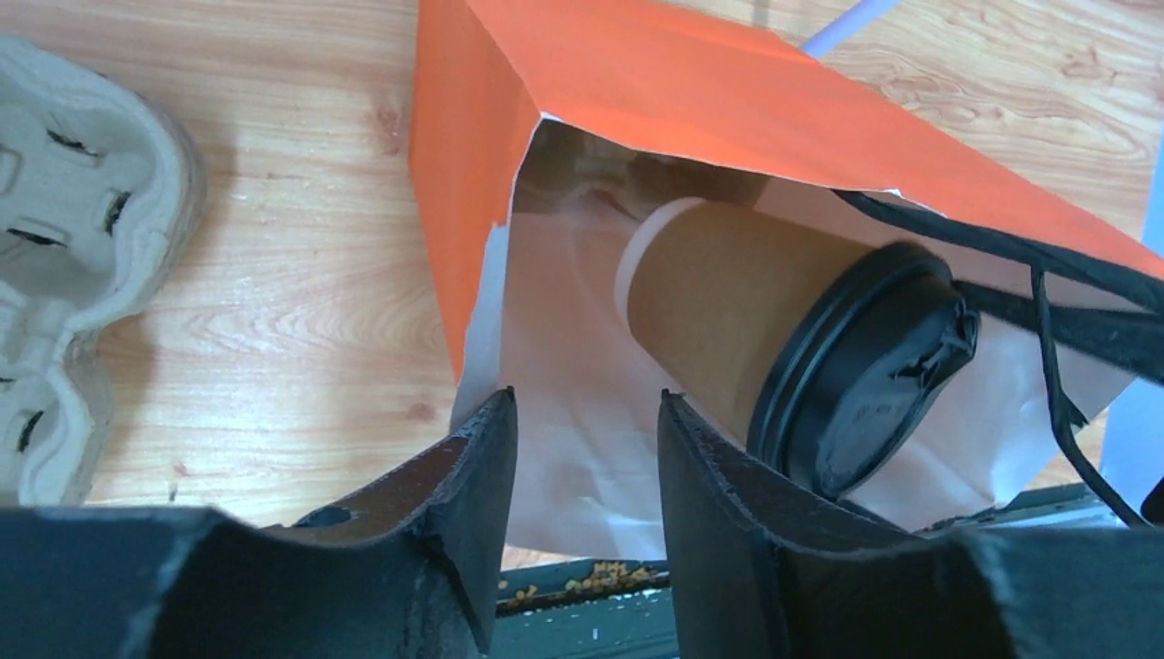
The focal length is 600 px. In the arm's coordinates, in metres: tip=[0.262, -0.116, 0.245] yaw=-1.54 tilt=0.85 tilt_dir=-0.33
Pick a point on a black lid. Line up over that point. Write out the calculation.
Black lid: pixel (883, 339)
Where the gripper would land: (445, 322)
Gap right in the image ~ 0.077 m
Gap up in the image ~ 0.016 m, after correcting for the viewing angle (in raw pixels, the point is below the landing spot)
Image right, in the arm's axes = (cos(yaw), sin(yaw)) = (cos(-1.54), sin(-1.54)) = (0.031, -1.000)
Image up, in the arm's axes = (-sin(yaw), cos(yaw)) = (1.000, 0.031)
Move = gap right * image right + gap up * image up = 0.077 * (0.031, -1.000) + 0.016 * (1.000, 0.031) = (0.018, -0.077) m
Goal = tip + move = (0.262, -0.116) + (0.018, -0.077) = (0.280, -0.193) m
Distance to move = sqrt(0.018**2 + (-0.077)**2) = 0.079 m
Lined up before moving (within 0.02 m)? 0.079 >= 0.02, so no
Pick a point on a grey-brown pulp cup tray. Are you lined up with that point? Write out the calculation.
Grey-brown pulp cup tray: pixel (103, 175)
Where the gripper would land: (445, 322)
Gap right in the image ~ -0.156 m
Gap up in the image ~ 0.074 m
Image right, in the arm's axes = (cos(yaw), sin(yaw)) = (cos(-1.54), sin(-1.54)) = (0.031, -1.000)
Image up, in the arm's axes = (-sin(yaw), cos(yaw)) = (1.000, 0.031)
Move = gap right * image right + gap up * image up = -0.156 * (0.031, -1.000) + 0.074 * (1.000, 0.031) = (0.069, 0.158) m
Goal = tip + move = (0.262, -0.116) + (0.069, 0.158) = (0.331, 0.042) m
Distance to move = sqrt(0.069**2 + 0.158**2) = 0.172 m
Lined up (within 0.02 m)? 0.172 >= 0.02, so no
